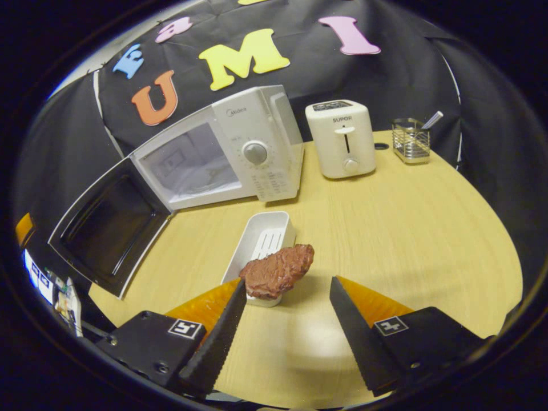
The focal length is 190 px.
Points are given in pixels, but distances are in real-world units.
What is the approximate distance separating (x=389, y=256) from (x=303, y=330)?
153 millimetres

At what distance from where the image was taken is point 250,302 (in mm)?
204

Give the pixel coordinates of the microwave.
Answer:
(232, 154)

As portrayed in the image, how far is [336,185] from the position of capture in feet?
1.18

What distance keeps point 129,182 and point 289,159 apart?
40.7 centimetres

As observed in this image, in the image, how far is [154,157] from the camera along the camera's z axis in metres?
0.39

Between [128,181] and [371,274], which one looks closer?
[371,274]

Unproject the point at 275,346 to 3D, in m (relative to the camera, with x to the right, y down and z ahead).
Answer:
(-0.001, 0.186, 0.151)

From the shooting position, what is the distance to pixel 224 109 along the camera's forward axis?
0.767 feet

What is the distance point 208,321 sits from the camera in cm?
7.9

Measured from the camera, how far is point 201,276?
28.0 centimetres

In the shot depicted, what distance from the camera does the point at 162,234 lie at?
43.4cm

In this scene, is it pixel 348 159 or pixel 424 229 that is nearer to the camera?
pixel 424 229

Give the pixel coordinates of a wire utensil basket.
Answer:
(411, 140)

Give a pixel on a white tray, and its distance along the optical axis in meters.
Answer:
(261,239), 0.297 meters

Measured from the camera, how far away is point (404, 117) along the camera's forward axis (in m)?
0.51

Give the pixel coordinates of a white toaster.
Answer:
(341, 140)

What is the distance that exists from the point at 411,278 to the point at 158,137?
53.1 centimetres

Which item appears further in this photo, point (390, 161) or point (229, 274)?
point (390, 161)

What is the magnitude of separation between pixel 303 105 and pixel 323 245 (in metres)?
0.62

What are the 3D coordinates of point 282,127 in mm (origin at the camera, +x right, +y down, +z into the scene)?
(15, -161, 304)

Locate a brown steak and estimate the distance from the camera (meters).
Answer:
[277,272], 0.172 meters
